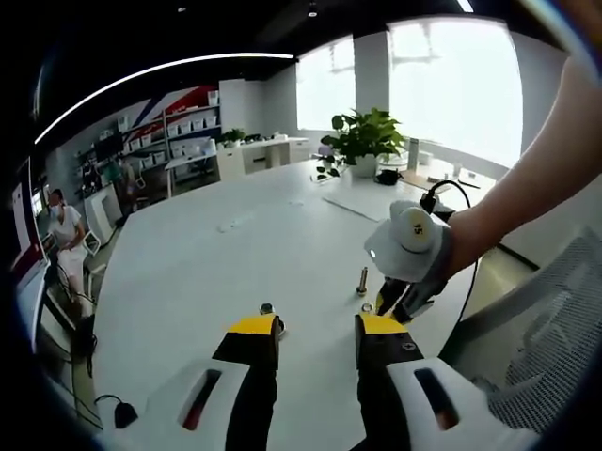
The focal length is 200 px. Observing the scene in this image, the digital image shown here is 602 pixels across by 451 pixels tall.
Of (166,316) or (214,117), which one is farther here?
(214,117)

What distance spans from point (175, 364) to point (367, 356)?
0.320 m

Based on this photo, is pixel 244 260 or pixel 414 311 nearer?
pixel 414 311

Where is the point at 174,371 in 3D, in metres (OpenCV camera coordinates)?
(-0.217, 0.222, 0.189)

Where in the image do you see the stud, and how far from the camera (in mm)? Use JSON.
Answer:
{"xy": [362, 280], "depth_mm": 325}

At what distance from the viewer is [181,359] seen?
8.34 inches

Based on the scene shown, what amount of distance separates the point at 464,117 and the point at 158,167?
616.1cm

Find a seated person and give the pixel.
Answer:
(64,230)

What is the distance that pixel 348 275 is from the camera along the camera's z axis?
15.20 inches

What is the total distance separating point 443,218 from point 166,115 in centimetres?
598.8

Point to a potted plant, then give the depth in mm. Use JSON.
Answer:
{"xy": [362, 141], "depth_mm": 840}

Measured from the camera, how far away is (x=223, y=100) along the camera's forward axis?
4161 mm

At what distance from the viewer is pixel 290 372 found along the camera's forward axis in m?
0.220

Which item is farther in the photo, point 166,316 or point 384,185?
point 384,185

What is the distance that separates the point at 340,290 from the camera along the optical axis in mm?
353

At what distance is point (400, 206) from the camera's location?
0.541 feet

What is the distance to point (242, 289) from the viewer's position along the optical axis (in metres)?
0.358

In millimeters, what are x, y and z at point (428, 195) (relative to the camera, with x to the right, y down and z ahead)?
(113, -32, 172)

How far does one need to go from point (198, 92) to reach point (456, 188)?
6.018m

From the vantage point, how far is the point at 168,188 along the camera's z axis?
2406 mm
